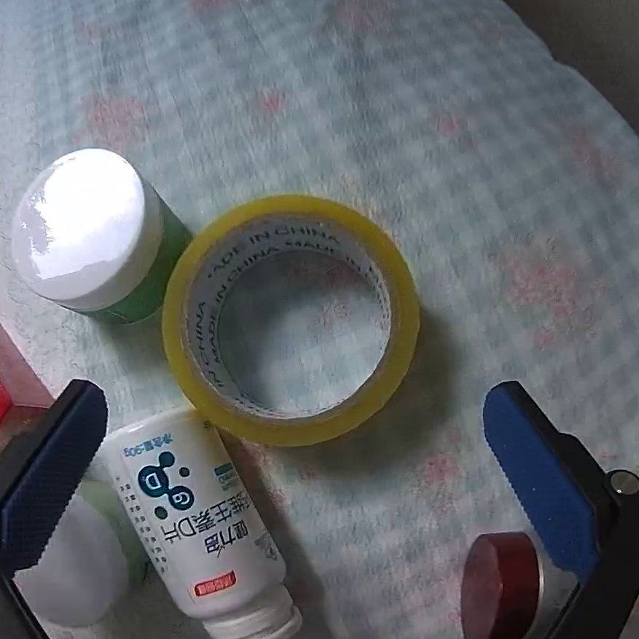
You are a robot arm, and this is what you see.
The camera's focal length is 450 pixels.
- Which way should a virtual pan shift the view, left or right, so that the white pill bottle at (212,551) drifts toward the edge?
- right
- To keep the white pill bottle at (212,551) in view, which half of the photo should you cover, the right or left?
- right
